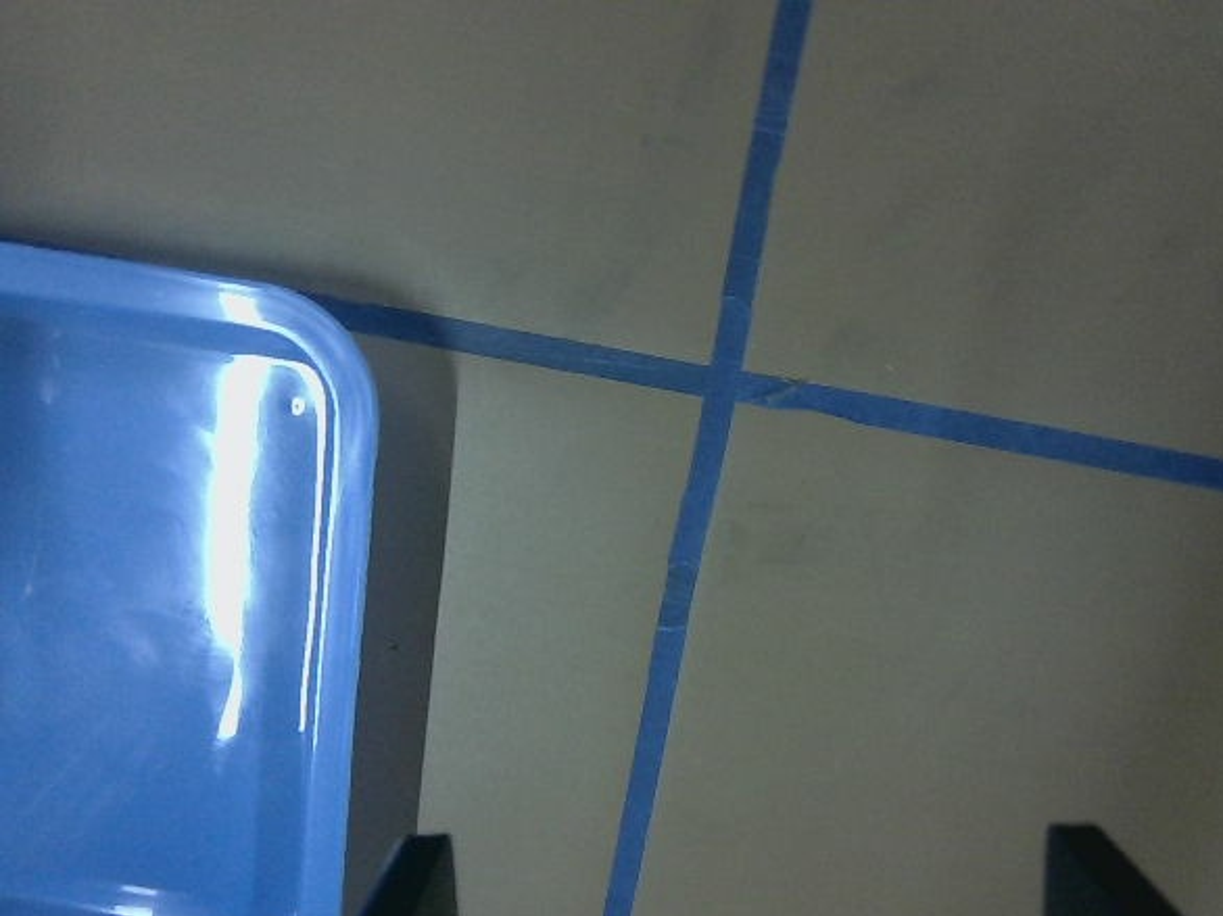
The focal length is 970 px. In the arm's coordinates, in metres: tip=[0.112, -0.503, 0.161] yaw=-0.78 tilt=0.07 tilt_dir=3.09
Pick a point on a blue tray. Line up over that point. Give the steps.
Blue tray: pixel (188, 416)
Spot straight below the gripper: (733, 596)
Error right in the picture ≈ -0.176 m
Error up in the picture ≈ 0.065 m
Picture right, in the arm's axes = (cos(yaw), sin(yaw)) = (cos(-0.78), sin(-0.78)) = (0.711, -0.703)
Picture up, in the arm's axes = (-sin(yaw), cos(yaw)) = (0.703, 0.711)
Move = error right × picture right + error up × picture up = -0.176 × (0.711, -0.703) + 0.065 × (0.703, 0.711) = (-0.079, 0.170) m
Target = tip + move = (0.112, -0.503) + (-0.079, 0.170) = (0.033, -0.333) m
Length of the move = √((-0.079)² + 0.170²) = 0.187 m
Already lined up (within 0.02 m)? 0.187 ≥ 0.02, so no
